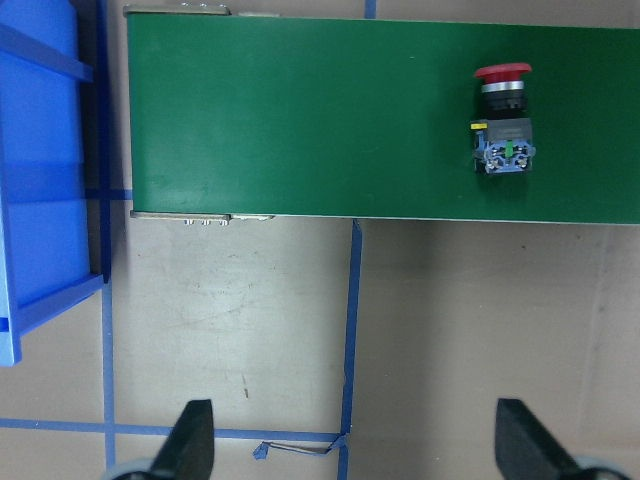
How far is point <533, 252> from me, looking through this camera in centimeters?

44.9

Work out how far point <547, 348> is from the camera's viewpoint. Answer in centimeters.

46.4

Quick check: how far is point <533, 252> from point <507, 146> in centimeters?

15.2

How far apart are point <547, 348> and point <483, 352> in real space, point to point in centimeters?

6.4

